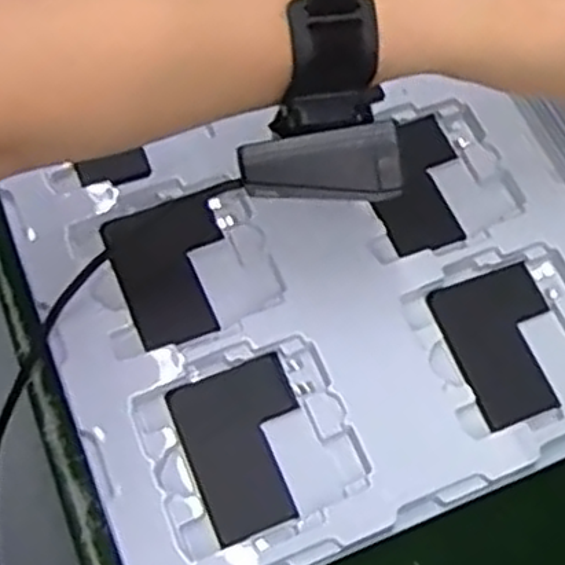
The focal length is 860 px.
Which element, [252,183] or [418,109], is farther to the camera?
[418,109]

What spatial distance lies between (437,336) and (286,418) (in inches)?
3.38

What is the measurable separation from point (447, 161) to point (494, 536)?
202 mm

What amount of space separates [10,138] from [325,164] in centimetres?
12.6

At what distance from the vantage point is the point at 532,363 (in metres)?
0.42

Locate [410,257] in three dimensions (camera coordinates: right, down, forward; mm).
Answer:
(66, -13, 441)

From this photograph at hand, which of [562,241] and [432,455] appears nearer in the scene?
[432,455]

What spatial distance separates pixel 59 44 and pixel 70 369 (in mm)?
161

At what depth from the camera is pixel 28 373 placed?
0.43 meters

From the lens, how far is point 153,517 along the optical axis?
37.8 cm

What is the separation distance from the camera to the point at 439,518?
0.41 meters

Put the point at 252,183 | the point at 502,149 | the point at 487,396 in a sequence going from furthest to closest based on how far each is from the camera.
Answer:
the point at 502,149, the point at 487,396, the point at 252,183

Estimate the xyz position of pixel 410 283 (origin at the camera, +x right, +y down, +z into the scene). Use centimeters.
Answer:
(6.5, 0.1, 43.5)

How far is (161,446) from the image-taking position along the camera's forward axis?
0.40 meters

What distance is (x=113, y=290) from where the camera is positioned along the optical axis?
0.44 metres

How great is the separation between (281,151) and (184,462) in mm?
150

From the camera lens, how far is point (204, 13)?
1.072 feet

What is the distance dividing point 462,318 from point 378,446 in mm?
81

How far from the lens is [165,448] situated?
398 millimetres

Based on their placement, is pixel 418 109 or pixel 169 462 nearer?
pixel 169 462

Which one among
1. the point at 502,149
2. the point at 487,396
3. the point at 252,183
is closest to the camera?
the point at 252,183

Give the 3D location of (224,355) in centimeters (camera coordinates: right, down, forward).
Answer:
(-2.8, 3.6, 42.0)

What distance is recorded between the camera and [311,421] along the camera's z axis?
407 millimetres
